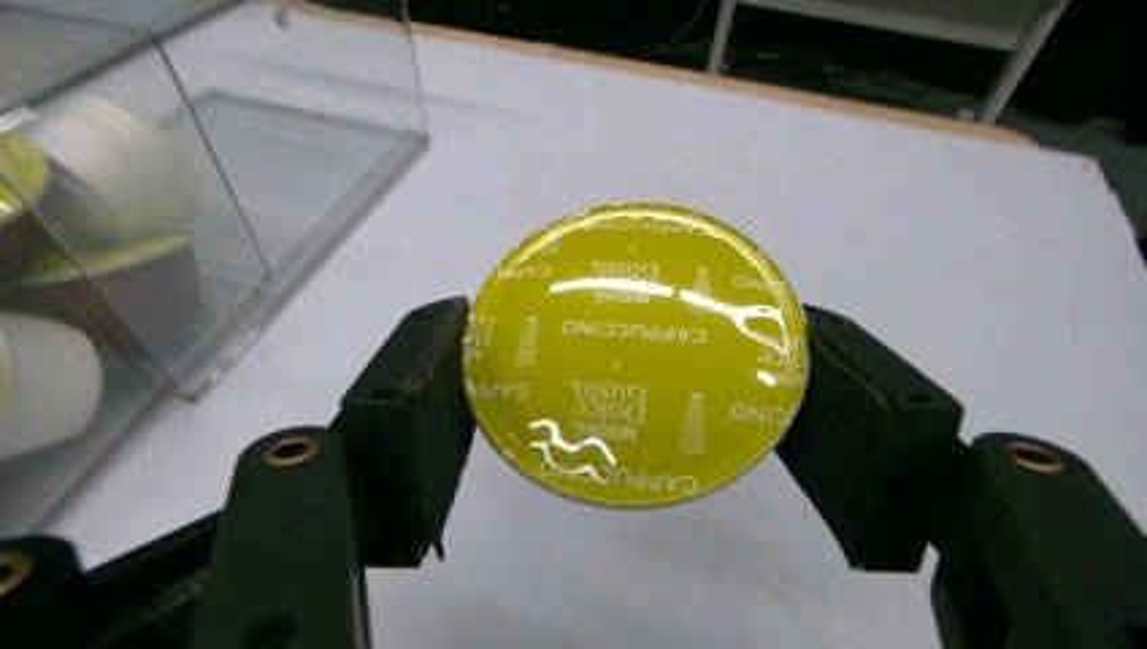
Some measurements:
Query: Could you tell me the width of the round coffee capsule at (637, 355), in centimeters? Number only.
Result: 5.0
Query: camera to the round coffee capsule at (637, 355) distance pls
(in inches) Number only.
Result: 3.3
